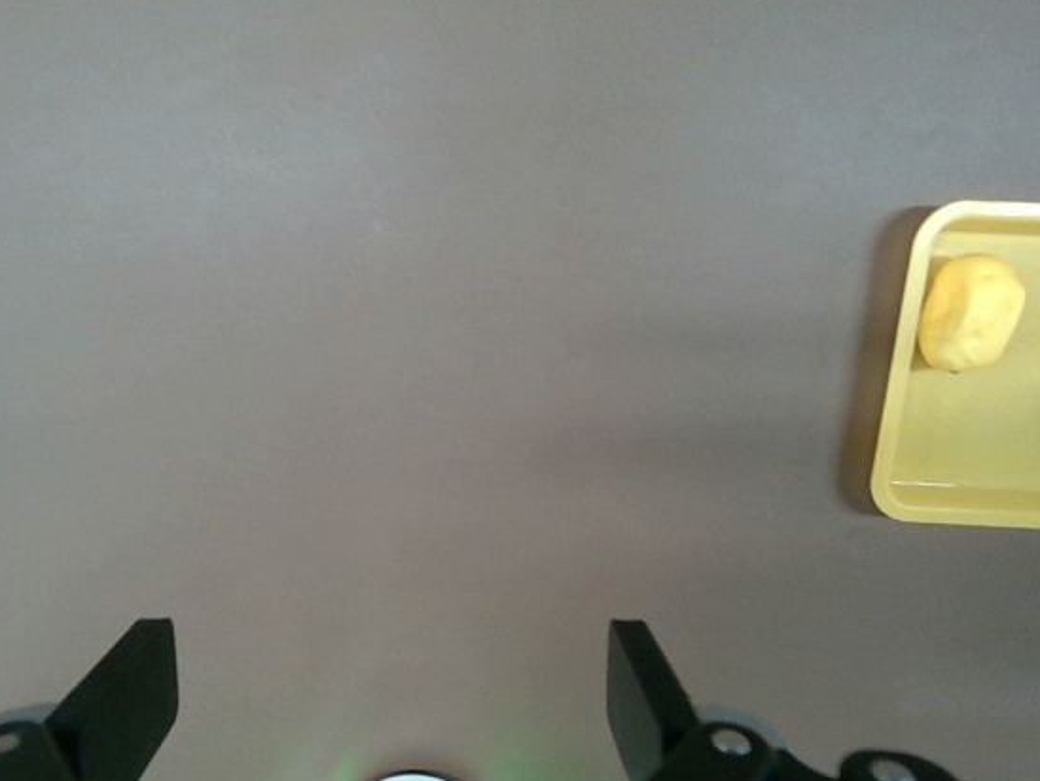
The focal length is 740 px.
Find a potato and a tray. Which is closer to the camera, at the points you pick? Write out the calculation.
Potato: pixel (970, 313), depth ~ 55.7 cm
Tray: pixel (967, 459), depth ~ 61.9 cm
Comparison: 55.7 < 61.9
Closer: potato
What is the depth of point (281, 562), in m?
0.67
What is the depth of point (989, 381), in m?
0.60
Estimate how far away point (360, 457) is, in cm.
64.8
